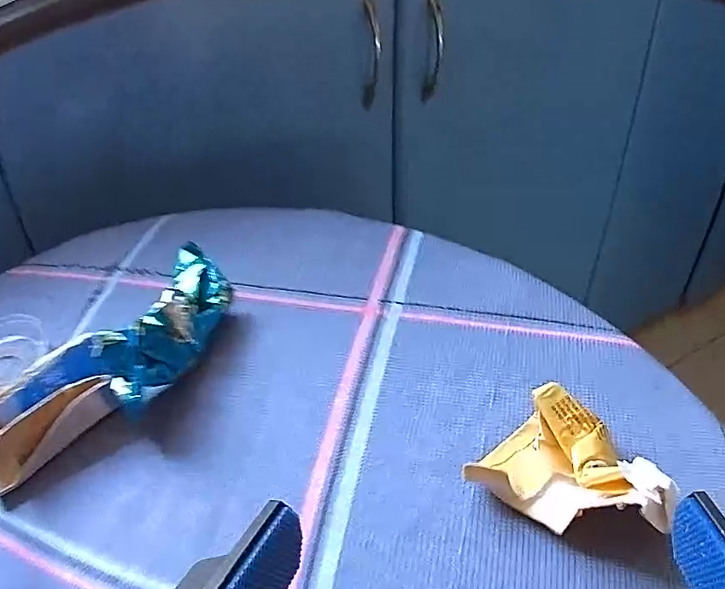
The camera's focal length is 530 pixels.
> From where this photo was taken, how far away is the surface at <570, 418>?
17.9cm
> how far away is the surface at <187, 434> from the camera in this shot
20.8cm
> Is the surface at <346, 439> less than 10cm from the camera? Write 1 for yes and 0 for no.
0
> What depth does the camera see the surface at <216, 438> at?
20.6cm
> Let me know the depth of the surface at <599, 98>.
59.8cm
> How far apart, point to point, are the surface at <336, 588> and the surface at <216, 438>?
8.1cm
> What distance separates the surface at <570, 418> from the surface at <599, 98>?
56.4cm
